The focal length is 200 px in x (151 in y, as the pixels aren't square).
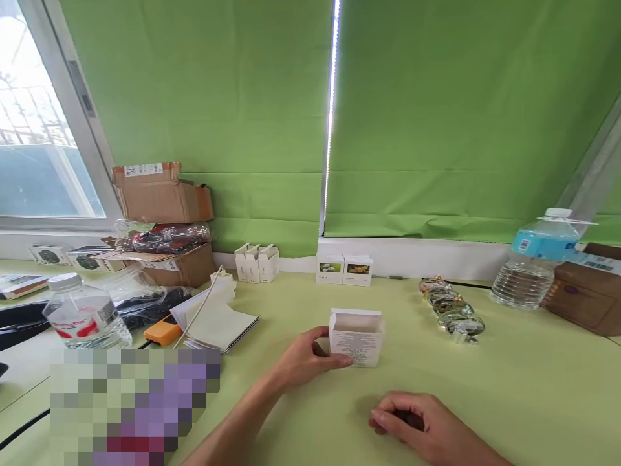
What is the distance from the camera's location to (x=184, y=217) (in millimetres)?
544

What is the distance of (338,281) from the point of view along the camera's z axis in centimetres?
60.6

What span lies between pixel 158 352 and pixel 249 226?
0.441 metres

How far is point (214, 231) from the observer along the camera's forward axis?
675 mm

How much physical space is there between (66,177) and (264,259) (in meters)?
1.209

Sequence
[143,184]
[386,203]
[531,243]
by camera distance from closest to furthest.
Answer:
[531,243], [143,184], [386,203]

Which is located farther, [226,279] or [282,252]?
[282,252]

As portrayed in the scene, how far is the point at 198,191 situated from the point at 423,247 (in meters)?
0.725

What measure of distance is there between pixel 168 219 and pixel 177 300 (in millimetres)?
289

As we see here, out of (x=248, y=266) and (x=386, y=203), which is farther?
(x=386, y=203)

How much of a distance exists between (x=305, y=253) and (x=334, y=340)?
1.129ft

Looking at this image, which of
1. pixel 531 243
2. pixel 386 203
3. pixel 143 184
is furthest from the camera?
pixel 386 203

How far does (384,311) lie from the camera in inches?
20.27

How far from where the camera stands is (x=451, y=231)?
0.701 m

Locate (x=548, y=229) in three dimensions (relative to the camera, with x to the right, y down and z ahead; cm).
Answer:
(51.2, -1.2, 46.8)

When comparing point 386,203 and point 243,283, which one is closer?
point 243,283

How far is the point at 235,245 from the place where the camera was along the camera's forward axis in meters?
0.658

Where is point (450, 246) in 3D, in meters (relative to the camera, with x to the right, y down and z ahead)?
(0.424, 0.054, 0.643)

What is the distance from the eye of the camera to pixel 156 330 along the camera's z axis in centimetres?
39.2

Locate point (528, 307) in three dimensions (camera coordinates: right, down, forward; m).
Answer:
(0.549, 0.247, 0.552)

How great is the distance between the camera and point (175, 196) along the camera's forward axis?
523mm

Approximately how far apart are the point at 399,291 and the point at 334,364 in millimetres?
346

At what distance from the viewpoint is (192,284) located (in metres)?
0.571
